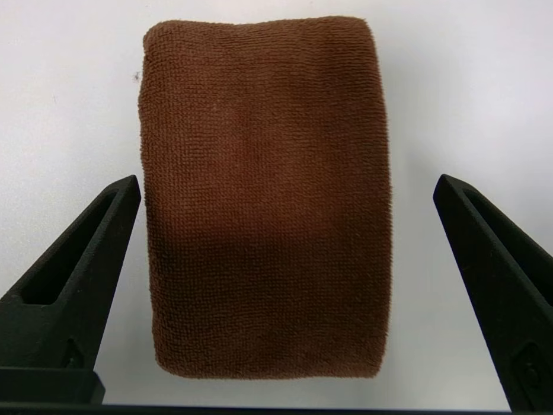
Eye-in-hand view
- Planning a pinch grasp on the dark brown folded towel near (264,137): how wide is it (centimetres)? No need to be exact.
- 8 centimetres.
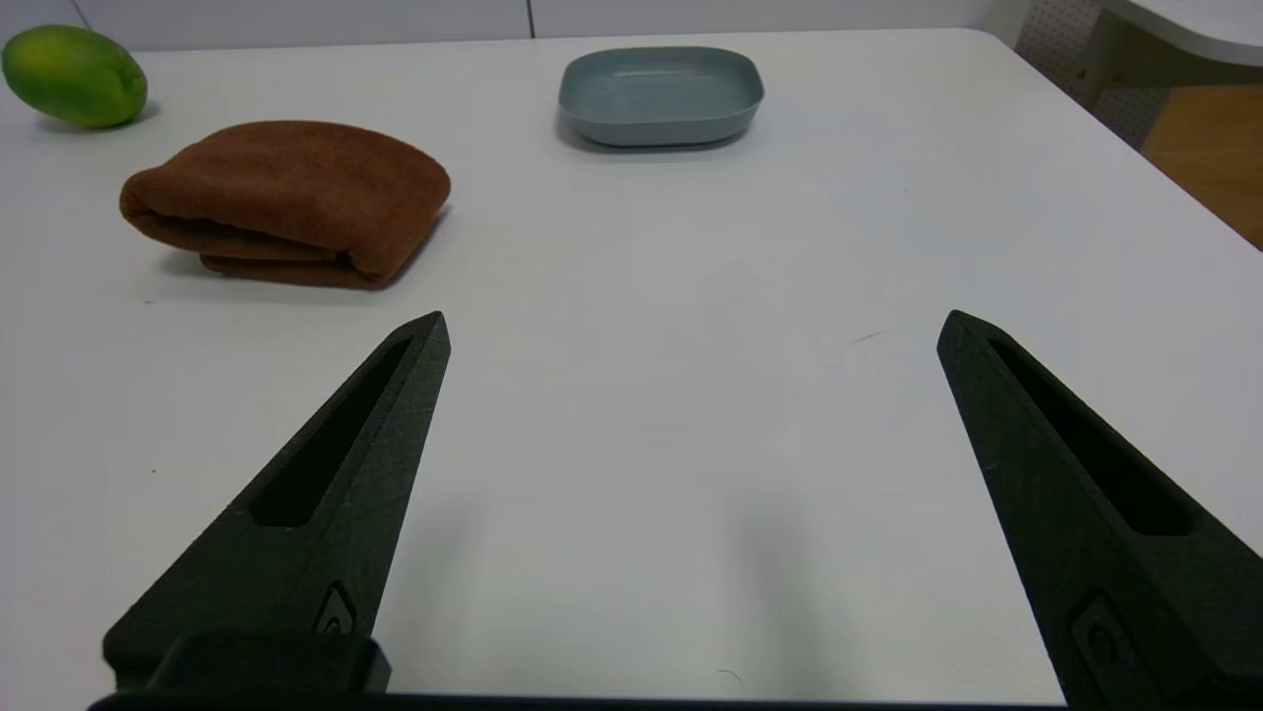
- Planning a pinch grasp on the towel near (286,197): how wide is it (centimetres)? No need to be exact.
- 8 centimetres.
